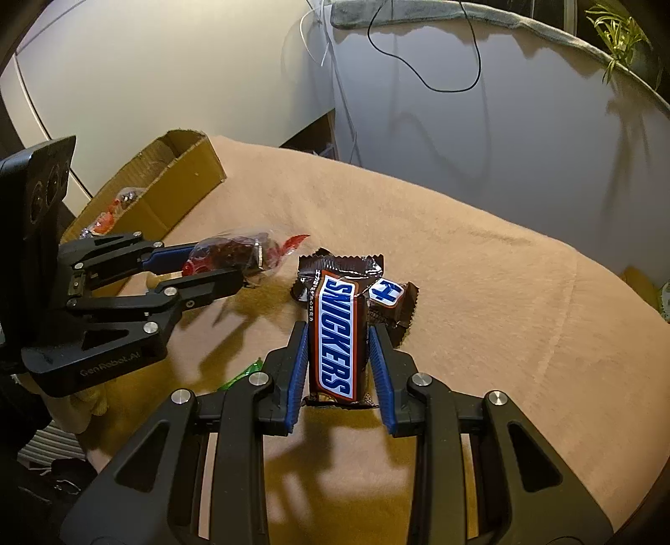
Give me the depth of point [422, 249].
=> Looks like 7.3 inches.
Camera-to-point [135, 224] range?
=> Looks like 8.1 inches.
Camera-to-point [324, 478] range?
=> 4.3 inches from the camera.
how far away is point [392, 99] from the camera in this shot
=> 21.0 inches from the camera.
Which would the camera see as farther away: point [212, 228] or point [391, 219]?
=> It's point [212, 228].
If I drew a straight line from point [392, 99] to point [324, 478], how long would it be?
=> Around 27.4 inches, point to point.
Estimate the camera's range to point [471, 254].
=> 6.9 inches from the camera.
